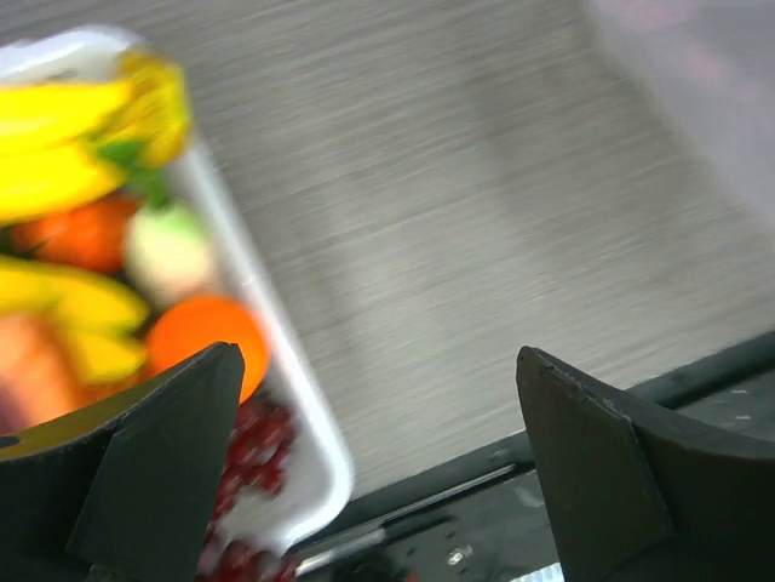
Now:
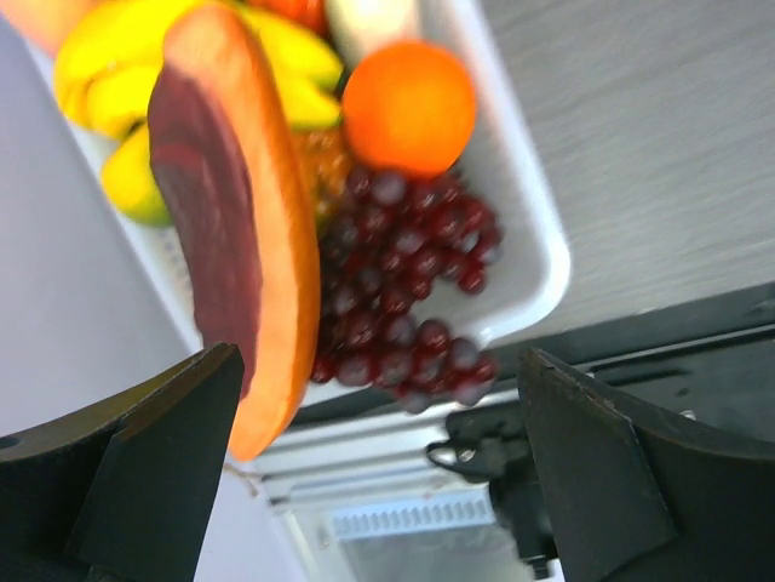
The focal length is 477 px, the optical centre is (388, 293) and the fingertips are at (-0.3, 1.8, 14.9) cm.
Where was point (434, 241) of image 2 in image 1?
[236, 466]
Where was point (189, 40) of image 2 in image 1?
out of view
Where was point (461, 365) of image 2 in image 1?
[266, 578]
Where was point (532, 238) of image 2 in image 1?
[318, 451]
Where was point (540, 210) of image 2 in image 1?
[320, 424]
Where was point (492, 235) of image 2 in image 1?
[287, 445]
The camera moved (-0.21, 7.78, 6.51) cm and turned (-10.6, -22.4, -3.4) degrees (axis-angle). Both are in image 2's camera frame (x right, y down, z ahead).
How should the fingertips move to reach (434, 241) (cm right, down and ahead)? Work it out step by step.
In image 1: (236, 466)
Lens distortion: small
Without the rotation = (236, 466) rotated by (10.6, 22.4, 3.4) degrees = (424, 362)
Disparity in y = 362 - 241 = 121 px
Pixels from centre = 362 - 293 = 69 px
Depth = (focal length * move down - pixels from centre * move ahead) / disparity = (477 * 7.78 - 69 * 6.51) / 121 = (3711.06 - 449.19) / 121 = 3261.87 / 121 = 27.0 cm
Right of the camera = (x - centre x) * depth / focal length = (434 - 388) * 27.0 / 477 = 2.6 cm
Down from the camera = (y - centre y) * depth / focal length = (241 - 293) * 27.0 / 477 = -2.9 cm
Offset = (right, down, depth) - fingertips = (2.6, -2.9, 27.0) - (-0.3, 1.8, 14.9) = (2.9, -4.7, 12.1) cm
If I closed now, would that point be between the fingertips? no
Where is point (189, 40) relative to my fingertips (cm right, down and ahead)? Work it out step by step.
In image 1: out of view, so can't triangulate
Depth ≈ 19.9 cm
Right of the camera ≈ -8.4 cm
Down from the camera ≈ -10.7 cm
Offset = (right, down, depth) - fingertips = (-8.4, -10.7, 19.9) - (-0.3, 1.8, 14.9) = (-8.1, -12.5, 5.0) cm
If I closed now, would that point be between the fingertips? no
